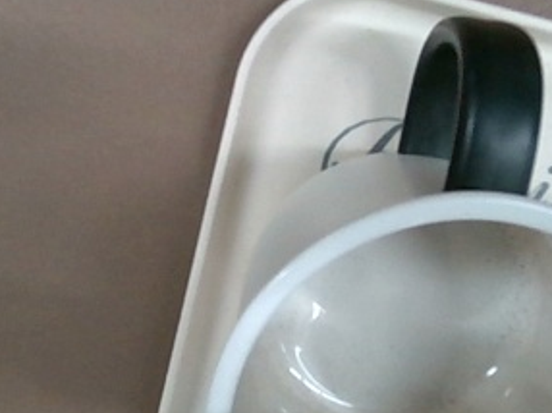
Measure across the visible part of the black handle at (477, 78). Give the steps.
Actual size ≈ 3.3 cm
Opposite edges: (462, 188), (486, 19)
Apparent size = √((486 − 462)² + (188 − 19)²) = 171 px
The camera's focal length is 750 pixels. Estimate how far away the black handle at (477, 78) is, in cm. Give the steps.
Distance from the camera = focal length × actual size ÷ apparent size = 750 × 3.3 ÷ 171 = 14.5 cm
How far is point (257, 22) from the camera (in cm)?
20.7
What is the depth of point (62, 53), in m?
0.210
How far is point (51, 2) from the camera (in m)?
0.207
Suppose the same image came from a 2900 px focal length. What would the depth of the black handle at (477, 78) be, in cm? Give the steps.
Distance from the camera = focal length × actual size ÷ apparent size = 2900 × 3.3 ÷ 171 = 56.0 cm
